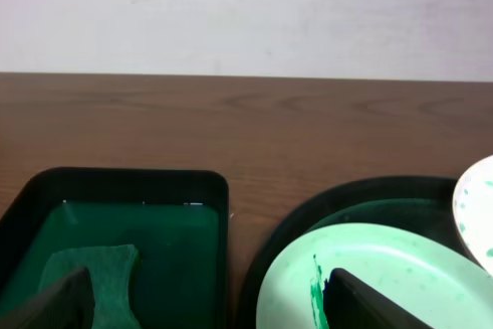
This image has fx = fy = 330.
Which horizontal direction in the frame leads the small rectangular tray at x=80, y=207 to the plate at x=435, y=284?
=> right
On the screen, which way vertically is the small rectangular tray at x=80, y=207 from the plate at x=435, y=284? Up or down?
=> up
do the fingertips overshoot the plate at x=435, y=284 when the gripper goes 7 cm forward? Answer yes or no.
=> no
